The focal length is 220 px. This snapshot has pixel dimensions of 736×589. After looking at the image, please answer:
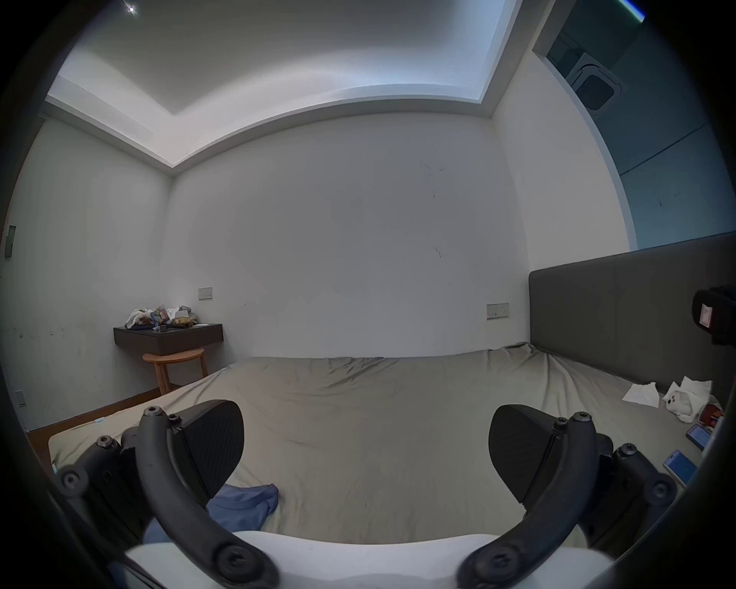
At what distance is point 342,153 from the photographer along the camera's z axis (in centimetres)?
139.1

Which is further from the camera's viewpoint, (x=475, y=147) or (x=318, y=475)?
(x=475, y=147)

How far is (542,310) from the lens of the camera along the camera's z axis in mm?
1069

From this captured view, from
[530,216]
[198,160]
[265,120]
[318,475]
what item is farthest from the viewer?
[198,160]

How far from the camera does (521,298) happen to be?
126.7 cm

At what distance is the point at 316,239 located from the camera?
1398 mm

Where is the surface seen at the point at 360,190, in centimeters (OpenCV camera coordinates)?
(-5.2, -71.3, 137.6)

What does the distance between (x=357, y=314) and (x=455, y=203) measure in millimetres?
990

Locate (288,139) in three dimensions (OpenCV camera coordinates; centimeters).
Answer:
(-66.8, -130.3, 143.3)

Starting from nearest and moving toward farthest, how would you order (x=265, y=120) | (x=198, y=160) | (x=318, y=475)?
(x=318, y=475) → (x=265, y=120) → (x=198, y=160)

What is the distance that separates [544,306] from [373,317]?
1.09 metres

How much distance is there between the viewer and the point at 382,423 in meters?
0.60

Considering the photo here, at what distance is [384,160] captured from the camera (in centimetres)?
136.4

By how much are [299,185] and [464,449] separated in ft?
5.64

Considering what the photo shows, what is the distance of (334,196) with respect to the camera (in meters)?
1.39

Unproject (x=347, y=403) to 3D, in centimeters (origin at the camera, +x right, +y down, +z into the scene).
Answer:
(-7.9, 40.7, 75.4)

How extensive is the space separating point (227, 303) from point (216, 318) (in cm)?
18.5

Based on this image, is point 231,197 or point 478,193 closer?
point 478,193

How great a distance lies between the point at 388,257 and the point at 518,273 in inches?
36.17

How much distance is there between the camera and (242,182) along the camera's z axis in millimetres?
1460

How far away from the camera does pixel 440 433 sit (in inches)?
20.32

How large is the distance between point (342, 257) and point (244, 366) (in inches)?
37.18
